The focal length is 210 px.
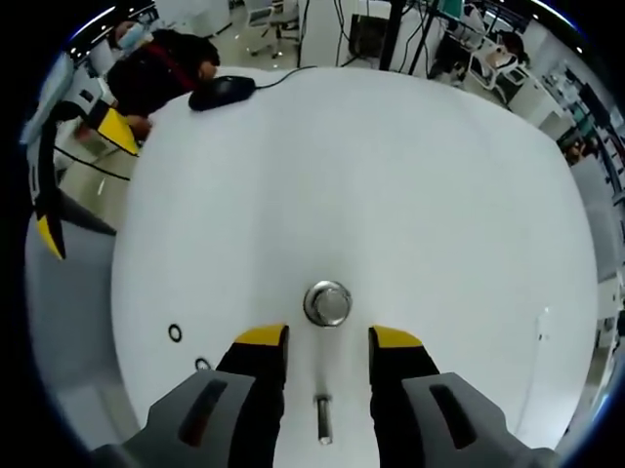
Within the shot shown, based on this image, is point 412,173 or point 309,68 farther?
point 309,68

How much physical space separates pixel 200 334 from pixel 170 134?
0.916 ft

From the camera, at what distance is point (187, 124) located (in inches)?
8.86

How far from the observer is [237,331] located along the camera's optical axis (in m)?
0.154

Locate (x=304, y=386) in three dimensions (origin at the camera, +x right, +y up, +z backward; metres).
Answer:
(-0.013, -0.124, -0.142)

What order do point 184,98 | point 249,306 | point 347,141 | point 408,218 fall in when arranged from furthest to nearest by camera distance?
point 184,98 → point 347,141 → point 408,218 → point 249,306

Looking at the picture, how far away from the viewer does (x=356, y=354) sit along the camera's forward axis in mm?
151

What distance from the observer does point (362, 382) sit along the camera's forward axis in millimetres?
143

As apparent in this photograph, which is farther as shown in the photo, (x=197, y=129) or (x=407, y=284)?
(x=197, y=129)

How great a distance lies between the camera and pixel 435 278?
17.0cm

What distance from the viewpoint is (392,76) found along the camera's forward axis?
0.850ft

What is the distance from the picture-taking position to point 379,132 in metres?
0.217

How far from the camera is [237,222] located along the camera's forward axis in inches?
7.16

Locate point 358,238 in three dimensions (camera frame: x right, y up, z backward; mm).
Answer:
(34, 0, -180)

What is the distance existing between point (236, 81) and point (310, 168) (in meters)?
0.187

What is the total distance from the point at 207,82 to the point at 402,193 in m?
0.311

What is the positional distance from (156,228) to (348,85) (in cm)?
31.8
